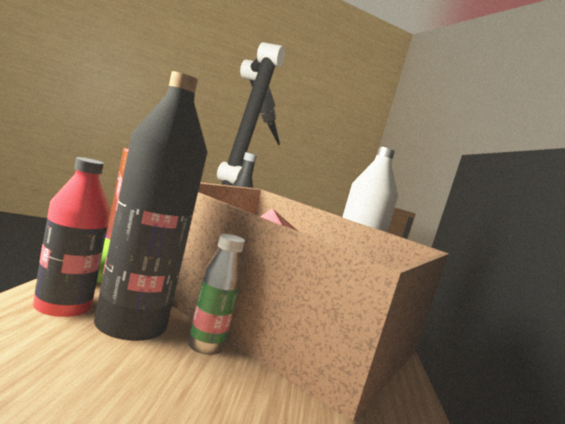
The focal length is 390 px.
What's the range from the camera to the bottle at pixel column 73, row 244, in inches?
By my estimate, the bottle at pixel column 73, row 244 is 17.8 inches from the camera.

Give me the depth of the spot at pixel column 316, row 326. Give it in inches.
In this image, the depth of the spot at pixel column 316, row 326 is roughly 17.3 inches.

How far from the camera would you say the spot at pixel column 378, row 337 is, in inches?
The depth of the spot at pixel column 378, row 337 is 15.8 inches.

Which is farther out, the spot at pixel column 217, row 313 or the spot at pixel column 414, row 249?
From the camera's viewpoint, the farther of the spot at pixel column 217, row 313 and the spot at pixel column 414, row 249 is the spot at pixel column 414, row 249.

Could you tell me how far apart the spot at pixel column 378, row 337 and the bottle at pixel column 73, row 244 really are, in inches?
The Euclidean distance from the spot at pixel column 378, row 337 to the bottle at pixel column 73, row 244 measures 14.0 inches.

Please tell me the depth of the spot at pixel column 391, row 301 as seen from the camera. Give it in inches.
Measured from the camera, the spot at pixel column 391, row 301 is 15.5 inches away.

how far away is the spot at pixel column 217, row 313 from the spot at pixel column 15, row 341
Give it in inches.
The actual distance between the spot at pixel column 15, row 341 and the spot at pixel column 217, row 313 is close to 8.1 inches.

